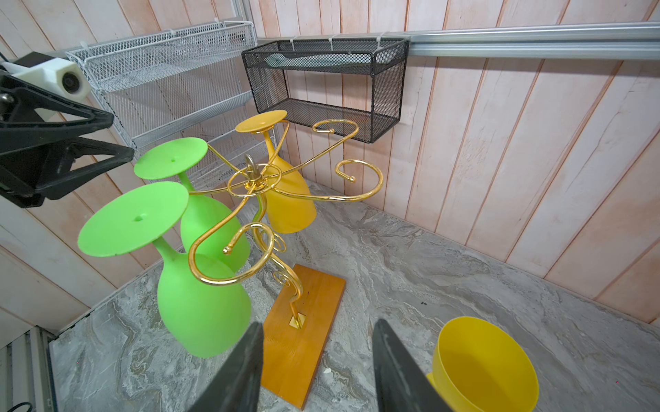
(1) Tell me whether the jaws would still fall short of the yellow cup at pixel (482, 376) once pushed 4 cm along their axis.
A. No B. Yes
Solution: B.
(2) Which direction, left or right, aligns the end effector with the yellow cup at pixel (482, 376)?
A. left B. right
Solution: B.
